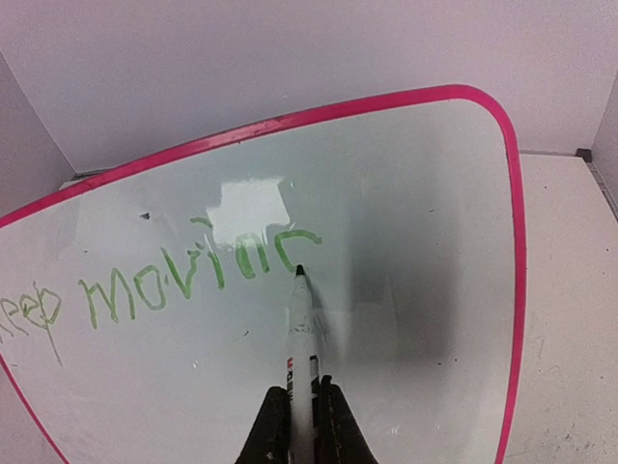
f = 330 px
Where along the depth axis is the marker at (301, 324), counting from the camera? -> 113 millimetres
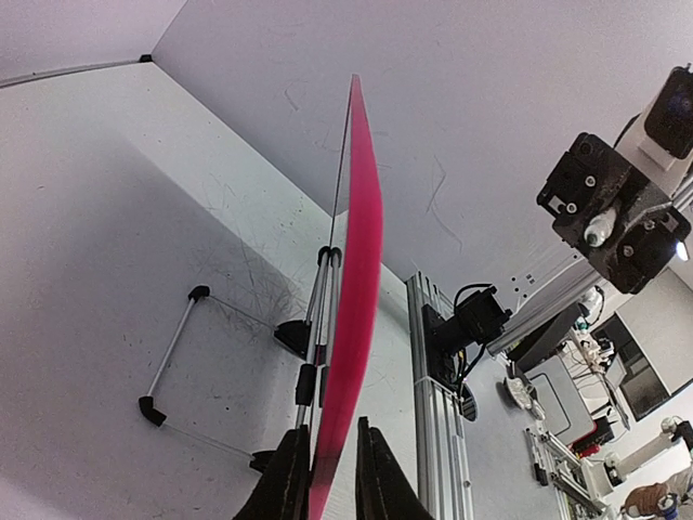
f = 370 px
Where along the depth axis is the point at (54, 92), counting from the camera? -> 356 millimetres
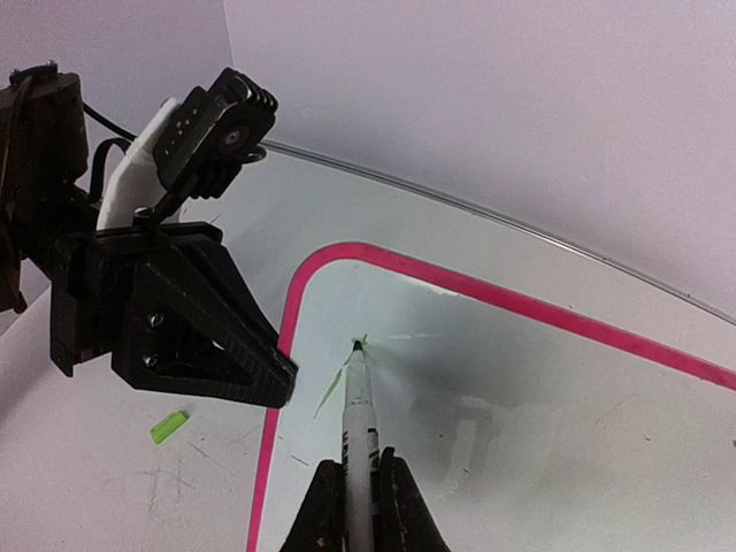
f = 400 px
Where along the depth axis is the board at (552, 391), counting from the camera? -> 121 millimetres
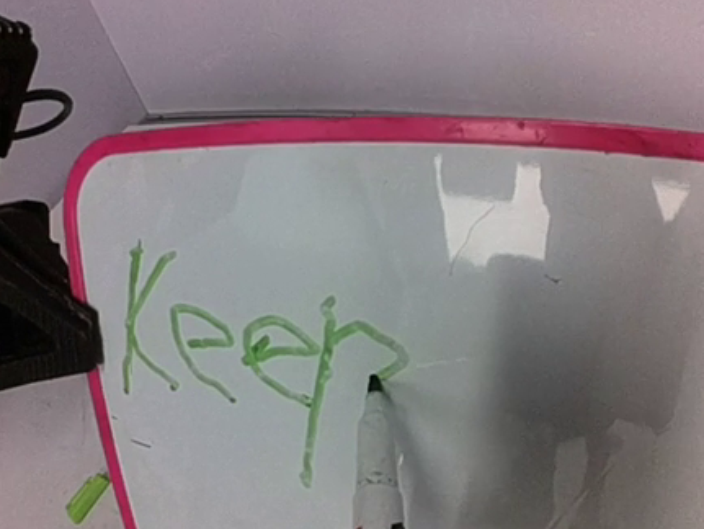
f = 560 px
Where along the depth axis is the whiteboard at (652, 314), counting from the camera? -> 117 millimetres
